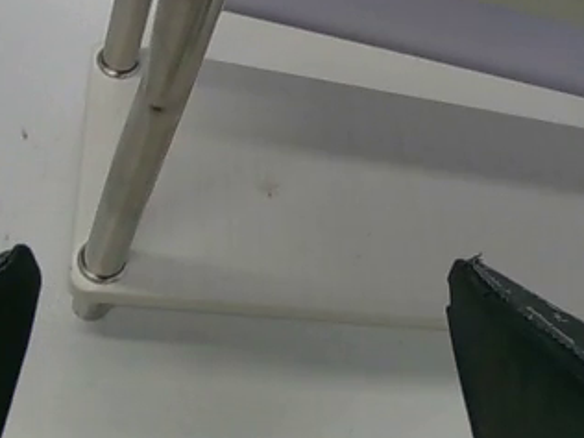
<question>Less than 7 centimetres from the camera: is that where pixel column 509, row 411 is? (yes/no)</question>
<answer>No.</answer>
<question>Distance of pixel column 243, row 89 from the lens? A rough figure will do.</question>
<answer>~54 centimetres.</answer>
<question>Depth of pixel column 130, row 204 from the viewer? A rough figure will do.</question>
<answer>~36 centimetres.</answer>
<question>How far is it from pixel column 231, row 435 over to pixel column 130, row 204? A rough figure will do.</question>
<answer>~20 centimetres.</answer>
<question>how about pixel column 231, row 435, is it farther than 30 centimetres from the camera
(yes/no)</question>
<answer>Yes.</answer>
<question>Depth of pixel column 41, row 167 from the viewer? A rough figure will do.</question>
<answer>~52 centimetres.</answer>
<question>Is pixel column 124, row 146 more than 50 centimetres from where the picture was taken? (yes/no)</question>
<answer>No.</answer>
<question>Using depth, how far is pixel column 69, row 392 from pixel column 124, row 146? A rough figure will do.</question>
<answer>~21 centimetres.</answer>
